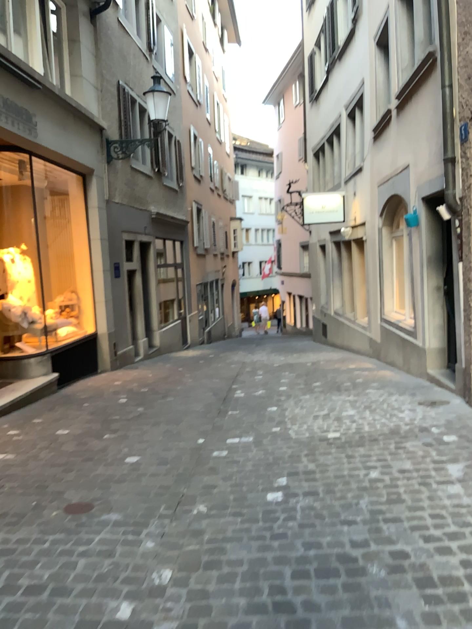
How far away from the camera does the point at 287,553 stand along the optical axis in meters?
2.49

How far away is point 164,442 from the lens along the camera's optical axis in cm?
441

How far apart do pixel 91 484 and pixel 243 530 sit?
1240mm

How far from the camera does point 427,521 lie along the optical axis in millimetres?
2715

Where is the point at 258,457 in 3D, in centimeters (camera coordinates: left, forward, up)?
(-17, 392, -112)

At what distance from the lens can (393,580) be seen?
223 cm

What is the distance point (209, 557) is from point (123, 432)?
2.39 m

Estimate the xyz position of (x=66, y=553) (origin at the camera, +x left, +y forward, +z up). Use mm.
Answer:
(831, 2584, -1209)

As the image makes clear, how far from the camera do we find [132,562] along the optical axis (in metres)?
2.49

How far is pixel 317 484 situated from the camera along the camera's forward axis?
130 inches

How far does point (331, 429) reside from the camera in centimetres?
443

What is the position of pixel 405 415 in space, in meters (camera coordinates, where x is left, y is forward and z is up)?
(-1.50, 4.62, -0.95)

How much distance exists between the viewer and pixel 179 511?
3.04 metres

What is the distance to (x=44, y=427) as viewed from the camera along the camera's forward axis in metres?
4.91

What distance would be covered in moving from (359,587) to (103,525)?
141cm
